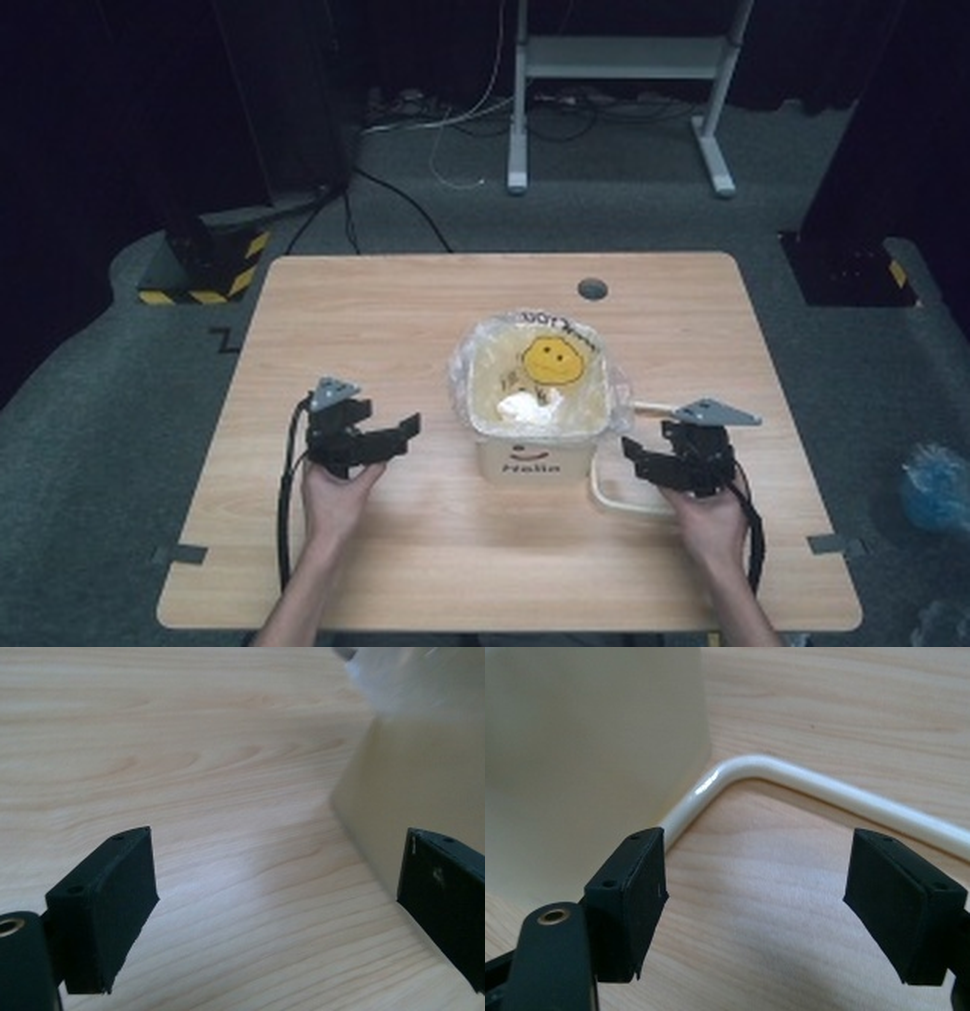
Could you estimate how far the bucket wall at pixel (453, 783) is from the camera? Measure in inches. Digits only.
6.2

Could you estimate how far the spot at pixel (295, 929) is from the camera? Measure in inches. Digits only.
6.8

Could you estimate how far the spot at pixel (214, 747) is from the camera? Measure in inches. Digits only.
9.4

